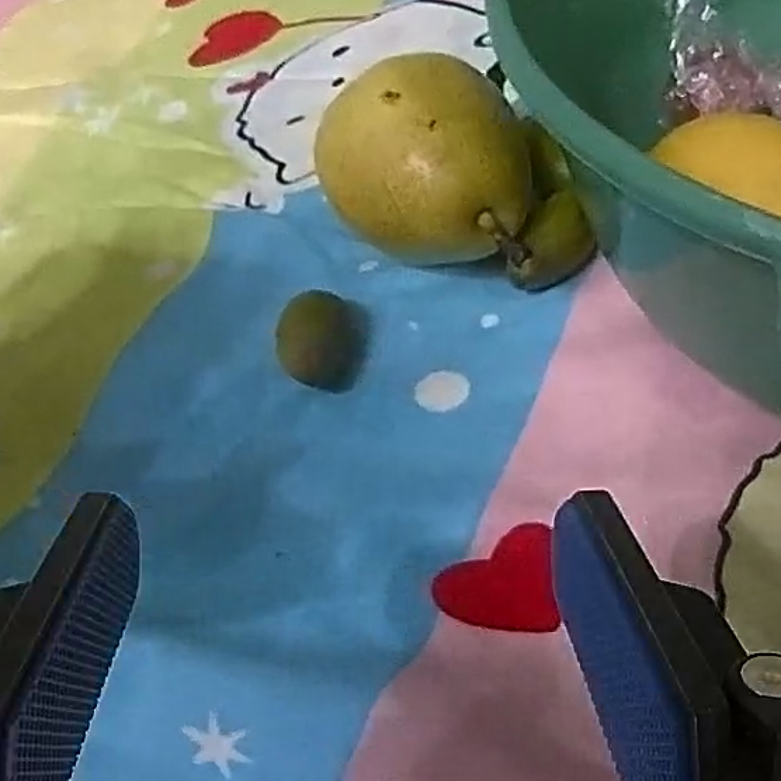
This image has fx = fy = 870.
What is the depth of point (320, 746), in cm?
14.9
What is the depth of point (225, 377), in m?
0.231
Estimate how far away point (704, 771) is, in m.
0.065
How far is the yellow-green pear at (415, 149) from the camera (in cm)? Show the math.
True span ≈ 5.6 cm
Endpoints: (364, 72), (489, 259)
Apparent span = sqrt((489 - 364)^2 + (259 - 72)^2) = 225 px
Depth = focal length * true span / apparent span = 870 * 5.6 / 225 = 21.7 cm
